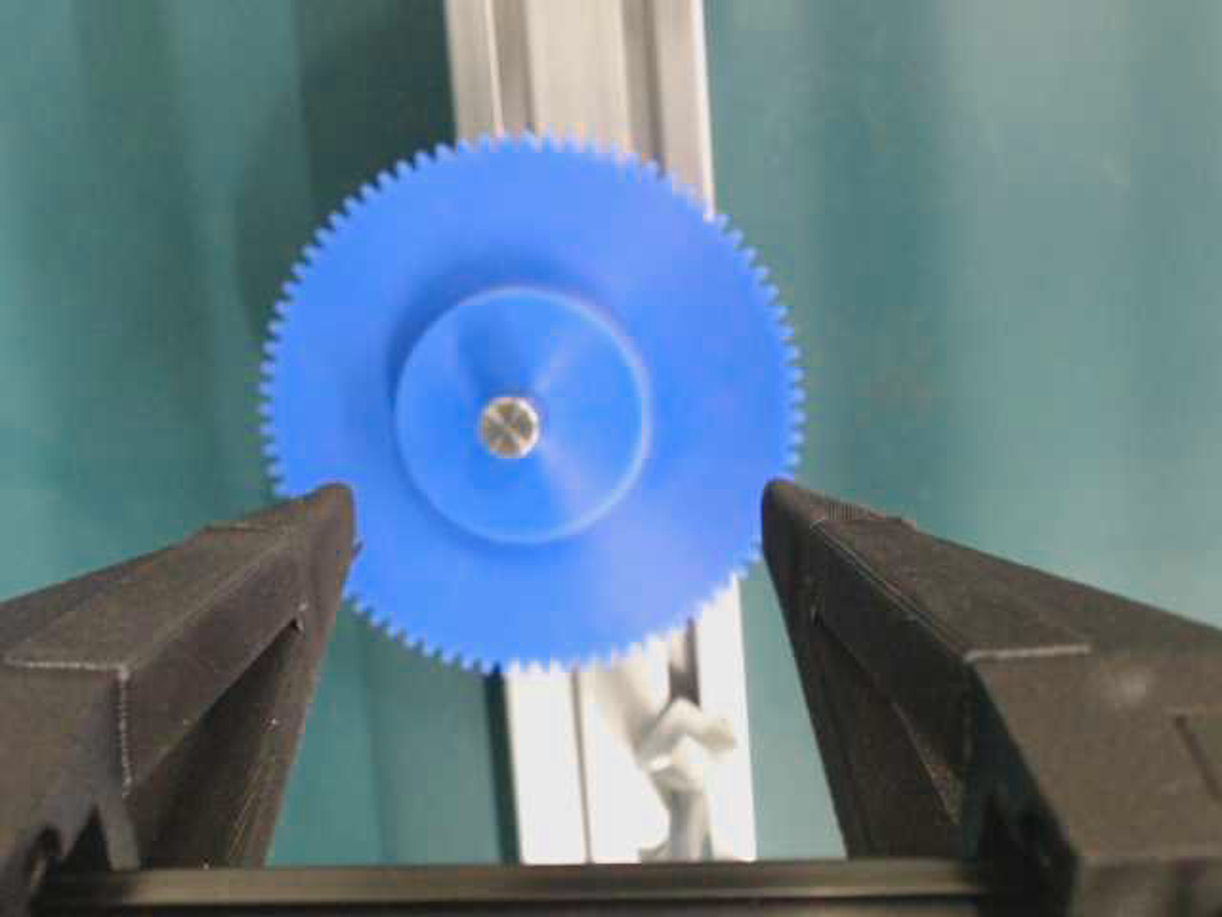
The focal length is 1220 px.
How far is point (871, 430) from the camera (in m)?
0.297
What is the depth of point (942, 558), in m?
0.124
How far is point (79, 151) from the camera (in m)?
0.302
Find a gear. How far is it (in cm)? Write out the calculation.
Position in the image: (537, 358)
Edge pixels: (380, 175), (686, 621)
Apparent span = √((686 − 380)² + (621 − 175)²) = 541 px
Physical span ≈ 11.5 cm
Distance from the camera = focal length × physical span / apparent span = 1220 × 11.5 / 541 = 25.9 cm
